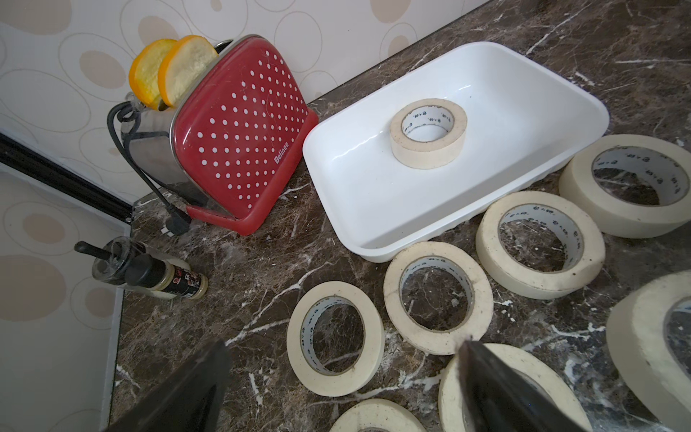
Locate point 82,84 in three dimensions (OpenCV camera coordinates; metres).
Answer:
(-0.457, -0.217, 0.424)

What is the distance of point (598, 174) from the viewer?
320mm

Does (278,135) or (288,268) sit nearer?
(288,268)

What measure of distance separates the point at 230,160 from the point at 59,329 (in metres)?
0.398

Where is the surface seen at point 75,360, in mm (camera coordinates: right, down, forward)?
(-438, 223, 396)

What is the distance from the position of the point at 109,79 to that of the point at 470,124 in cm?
64.2

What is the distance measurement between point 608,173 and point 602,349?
0.212 m

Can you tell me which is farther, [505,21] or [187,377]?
[505,21]

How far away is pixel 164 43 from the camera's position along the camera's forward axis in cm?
32.6

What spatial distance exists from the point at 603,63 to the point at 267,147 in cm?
56.6

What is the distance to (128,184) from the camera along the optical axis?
56.6cm

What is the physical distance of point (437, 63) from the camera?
40.3cm

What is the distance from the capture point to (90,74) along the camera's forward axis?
42.0 cm

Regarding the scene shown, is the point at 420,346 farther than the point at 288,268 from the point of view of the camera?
No

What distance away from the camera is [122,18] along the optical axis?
39.1cm

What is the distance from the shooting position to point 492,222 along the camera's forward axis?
29.1 centimetres

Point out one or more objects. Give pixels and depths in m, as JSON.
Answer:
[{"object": "storage box", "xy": [373, 194], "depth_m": 0.395}]

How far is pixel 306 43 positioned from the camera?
516 mm
